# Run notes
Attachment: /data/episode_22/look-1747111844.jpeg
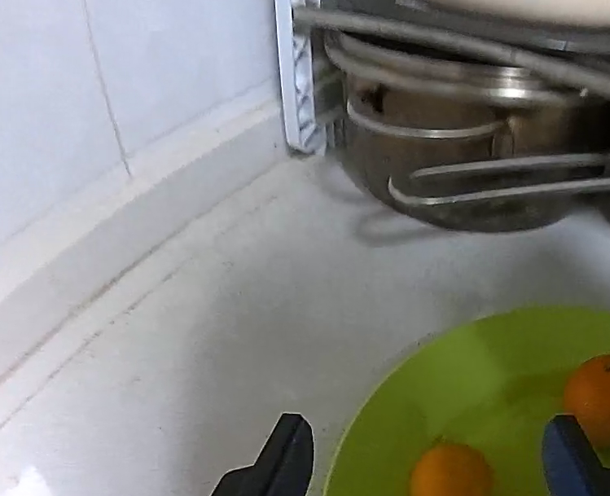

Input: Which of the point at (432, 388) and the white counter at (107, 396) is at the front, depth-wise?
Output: The point at (432, 388)
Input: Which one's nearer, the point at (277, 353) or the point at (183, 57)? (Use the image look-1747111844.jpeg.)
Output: The point at (277, 353)
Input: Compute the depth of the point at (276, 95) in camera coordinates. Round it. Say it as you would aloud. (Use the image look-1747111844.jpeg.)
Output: Fifteen inches
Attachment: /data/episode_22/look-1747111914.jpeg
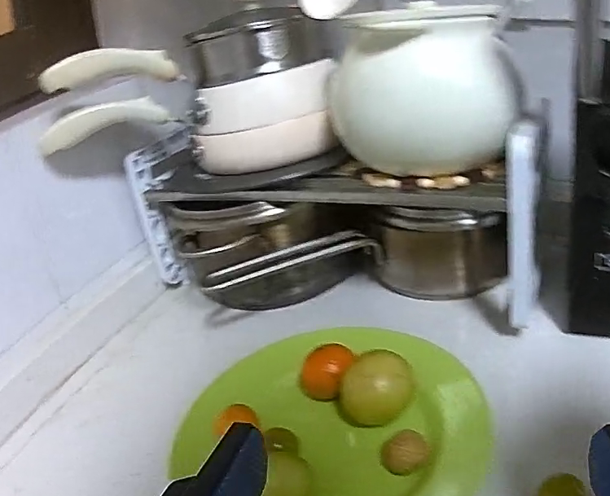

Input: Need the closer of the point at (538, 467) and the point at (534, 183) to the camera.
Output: The point at (538, 467)
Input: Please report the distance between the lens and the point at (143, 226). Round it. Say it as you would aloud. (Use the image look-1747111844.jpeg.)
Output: Thirteen inches
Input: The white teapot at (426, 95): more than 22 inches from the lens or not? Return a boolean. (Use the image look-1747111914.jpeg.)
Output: False
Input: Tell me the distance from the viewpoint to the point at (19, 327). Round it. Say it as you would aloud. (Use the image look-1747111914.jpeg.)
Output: Seventeen inches
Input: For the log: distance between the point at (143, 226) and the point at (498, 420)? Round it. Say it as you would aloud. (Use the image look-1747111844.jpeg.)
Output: Nine inches
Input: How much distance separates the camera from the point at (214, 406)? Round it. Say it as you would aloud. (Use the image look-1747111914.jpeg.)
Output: Fourteen inches
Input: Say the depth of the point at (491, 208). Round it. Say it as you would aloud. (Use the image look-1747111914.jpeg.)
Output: Thirteen inches
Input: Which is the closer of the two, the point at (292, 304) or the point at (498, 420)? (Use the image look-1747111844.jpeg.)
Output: The point at (498, 420)
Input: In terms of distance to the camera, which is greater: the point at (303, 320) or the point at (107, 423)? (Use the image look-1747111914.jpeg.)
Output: The point at (303, 320)
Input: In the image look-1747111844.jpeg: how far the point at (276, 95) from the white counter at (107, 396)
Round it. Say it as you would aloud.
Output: Ten inches
